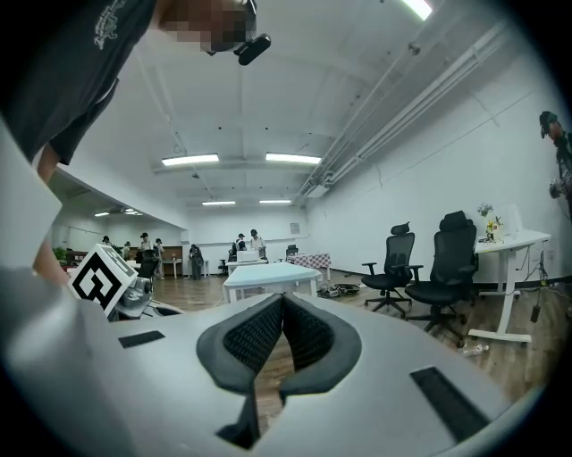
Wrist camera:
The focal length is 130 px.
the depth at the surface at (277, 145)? The camera depth at the surface at (277, 145) is 3.33 m.
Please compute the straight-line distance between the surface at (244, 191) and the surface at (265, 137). The distance separating the surface at (244, 191) and the surface at (265, 137) is roughly 2.76 m.
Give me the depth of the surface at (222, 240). In camera coordinates, the surface at (222, 240) has a depth of 5.73 m.
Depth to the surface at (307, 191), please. The z-distance from the camera to the surface at (307, 191) is 4.82 m.
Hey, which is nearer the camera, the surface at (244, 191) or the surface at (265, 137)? Of the surface at (265, 137) and the surface at (244, 191), the one nearer the lens is the surface at (265, 137).
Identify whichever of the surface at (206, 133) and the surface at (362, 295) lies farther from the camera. Seen from the camera, of the surface at (206, 133) and the surface at (362, 295) the further one is the surface at (206, 133).
